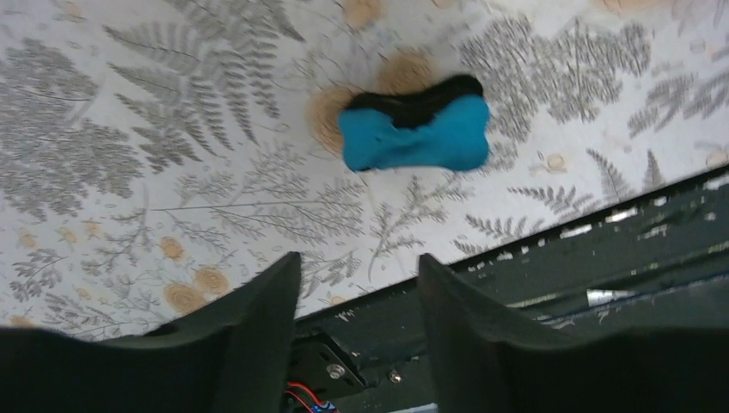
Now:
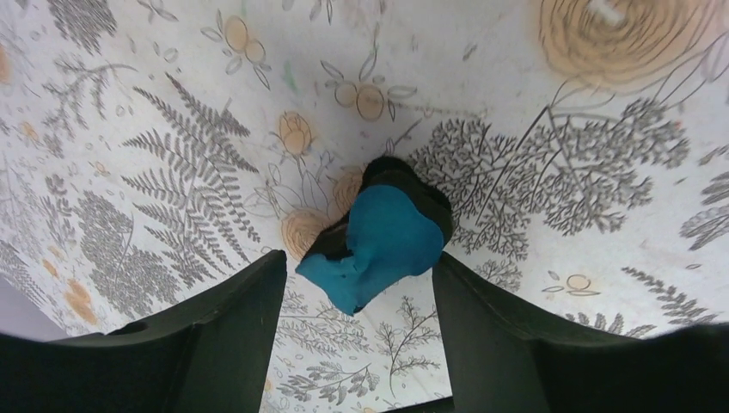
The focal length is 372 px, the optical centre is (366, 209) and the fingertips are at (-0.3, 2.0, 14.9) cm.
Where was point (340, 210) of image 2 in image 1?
[381, 88]
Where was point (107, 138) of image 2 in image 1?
out of view
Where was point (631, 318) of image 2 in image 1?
[580, 190]
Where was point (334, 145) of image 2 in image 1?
[397, 25]
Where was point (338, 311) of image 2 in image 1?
[341, 195]
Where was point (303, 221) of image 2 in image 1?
[337, 98]
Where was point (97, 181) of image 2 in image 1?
[58, 29]
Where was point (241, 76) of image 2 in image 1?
out of view
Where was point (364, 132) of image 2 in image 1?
[431, 17]
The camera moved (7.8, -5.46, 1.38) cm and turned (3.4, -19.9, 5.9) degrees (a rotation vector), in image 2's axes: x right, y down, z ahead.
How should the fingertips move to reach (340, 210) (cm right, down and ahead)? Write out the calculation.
Same point in image 1: (381, 88)
Lens distortion: small
Without the rotation = (381, 88) rotated by (-3.4, 19.9, -5.9) degrees = (503, 97)
Disparity in x = 503 − 340 = 163 px
Pixels from centre = 503 − 366 = 137 px
Depth = (focal length × move right − pixels from centre × move ahead) / disparity = (372 × 7.8 − 137 × 1.38) / 163 = (2901.6 − 189.06) / 163 = 2712.54 / 163 = 16.6 cm
Right of the camera = (x − centre x) × depth / focal length = (340 − 366) × 16.6 / 372 = -1.2 cm
Down from the camera = (y − centre y) × depth / focal length = (210 − 209) × 16.6 / 372 = 0.0 cm
Offset = (right, down, depth) − fingertips = (-1.2, 0.0, 16.6) − (-0.3, 2.0, 14.9) = (-0.9, -2.0, 1.7) cm
Between the fingers? no
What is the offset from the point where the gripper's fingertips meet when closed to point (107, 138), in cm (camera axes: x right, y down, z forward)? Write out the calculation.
Same point in image 1: out of view, so can't triangulate
Depth by eye ≈ 21.3 cm
Right of the camera ≈ -15.0 cm
Down from the camera ≈ -4.1 cm
Offset = (right, down, depth) − fingertips = (-15.0, -4.1, 21.3) − (-0.3, 2.0, 14.9) = (-14.7, -6.1, 6.4) cm
Between the fingers? no
